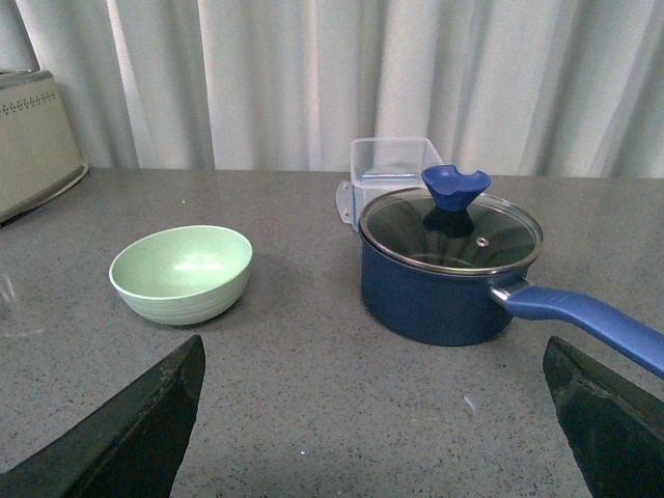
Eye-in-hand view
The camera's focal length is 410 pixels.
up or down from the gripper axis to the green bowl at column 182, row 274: down
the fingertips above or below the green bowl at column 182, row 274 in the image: below
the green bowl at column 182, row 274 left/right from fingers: left 17.3 cm
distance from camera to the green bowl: 45.0 cm
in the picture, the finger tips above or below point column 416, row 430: above
